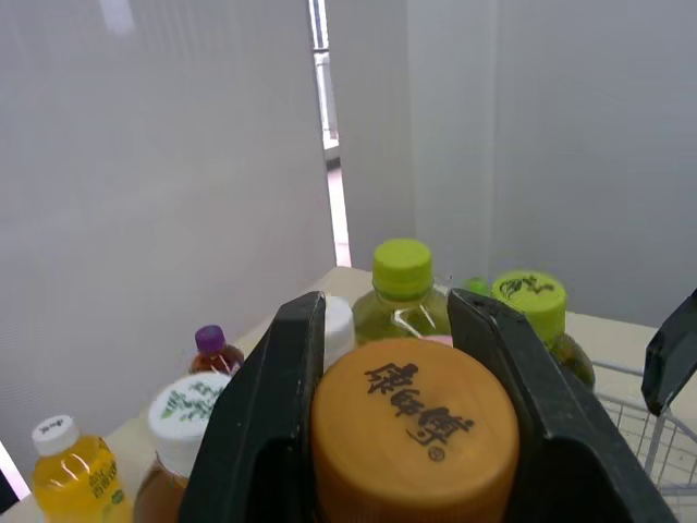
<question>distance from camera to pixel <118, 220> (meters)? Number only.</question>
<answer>0.608</answer>
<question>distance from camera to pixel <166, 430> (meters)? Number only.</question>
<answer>0.137</answer>
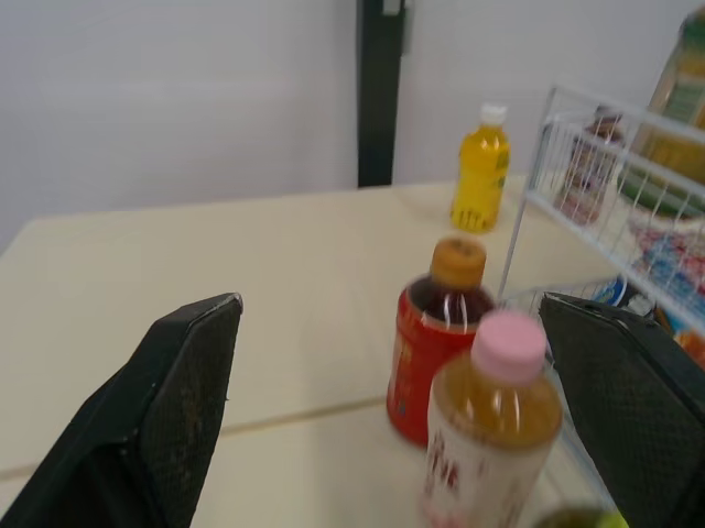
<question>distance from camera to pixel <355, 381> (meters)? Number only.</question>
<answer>0.356</answer>
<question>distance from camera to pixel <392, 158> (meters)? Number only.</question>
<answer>0.806</answer>
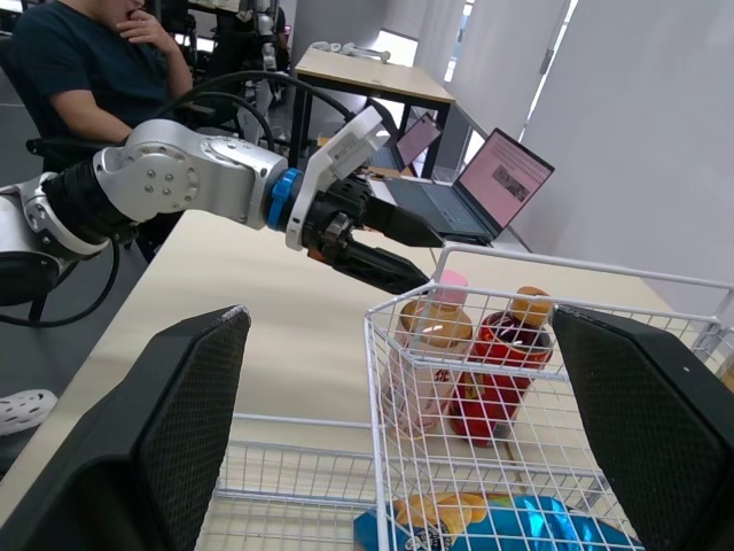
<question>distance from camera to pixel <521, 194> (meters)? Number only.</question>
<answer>1.080</answer>
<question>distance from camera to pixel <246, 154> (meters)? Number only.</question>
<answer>0.322</answer>
